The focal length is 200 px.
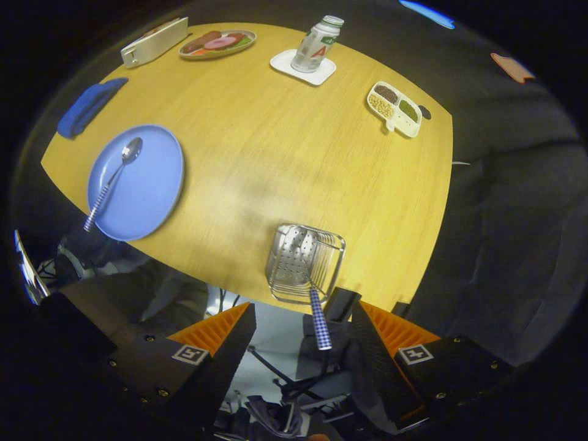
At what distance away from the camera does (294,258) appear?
1.081 ft

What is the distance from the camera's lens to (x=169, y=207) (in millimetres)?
264

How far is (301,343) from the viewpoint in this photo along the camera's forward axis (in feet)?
3.483

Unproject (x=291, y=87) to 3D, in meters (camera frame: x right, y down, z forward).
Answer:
(-0.010, -0.306, 0.319)

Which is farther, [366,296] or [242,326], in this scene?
[366,296]

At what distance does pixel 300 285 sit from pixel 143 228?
29.2cm

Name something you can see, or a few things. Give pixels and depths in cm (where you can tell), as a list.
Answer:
- checked-handle fork [319,318]: 20.3 cm
- silver wire cutlery holder [304,264]

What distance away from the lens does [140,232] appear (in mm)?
262

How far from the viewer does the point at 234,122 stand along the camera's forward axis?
11.87 inches

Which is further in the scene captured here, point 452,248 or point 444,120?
point 452,248

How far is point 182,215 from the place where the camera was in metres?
0.291

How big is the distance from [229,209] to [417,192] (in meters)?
0.382

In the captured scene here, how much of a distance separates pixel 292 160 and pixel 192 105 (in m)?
0.239

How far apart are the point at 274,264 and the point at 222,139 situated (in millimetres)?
249

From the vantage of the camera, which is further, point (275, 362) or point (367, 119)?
point (275, 362)

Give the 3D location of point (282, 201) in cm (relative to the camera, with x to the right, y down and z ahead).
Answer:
(-1.9, -3.6, 32.3)

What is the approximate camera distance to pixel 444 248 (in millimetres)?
506

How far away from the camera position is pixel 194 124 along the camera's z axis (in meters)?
0.286
